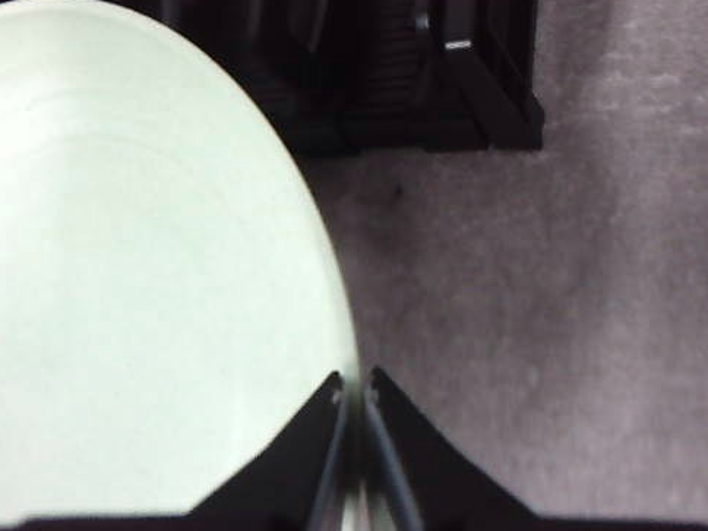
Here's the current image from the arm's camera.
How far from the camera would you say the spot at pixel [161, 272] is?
roughly 17 centimeters
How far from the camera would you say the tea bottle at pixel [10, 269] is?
not in the image
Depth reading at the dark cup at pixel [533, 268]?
not found
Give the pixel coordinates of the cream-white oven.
cream-white oven not found
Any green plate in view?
yes
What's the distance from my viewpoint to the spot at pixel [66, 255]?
roughly 18 centimeters
